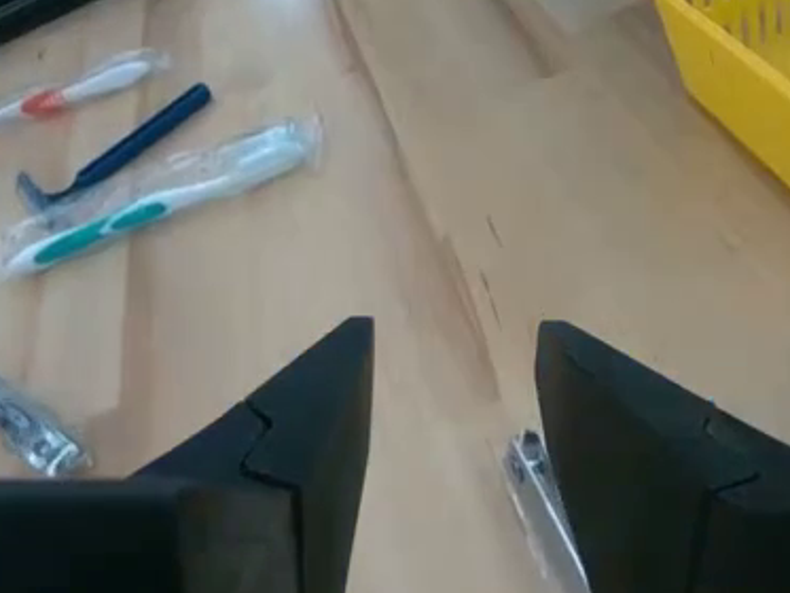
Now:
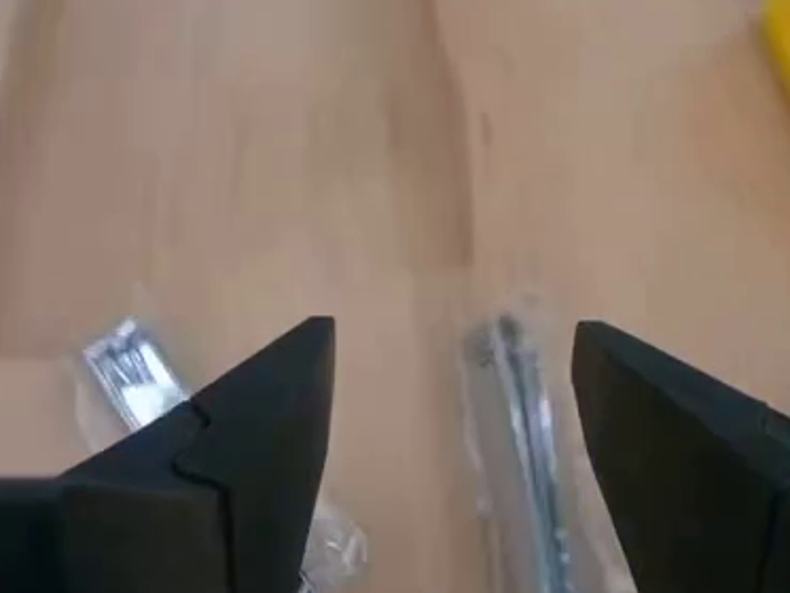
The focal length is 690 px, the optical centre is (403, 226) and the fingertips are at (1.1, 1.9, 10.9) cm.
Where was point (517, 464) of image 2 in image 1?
[574, 566]
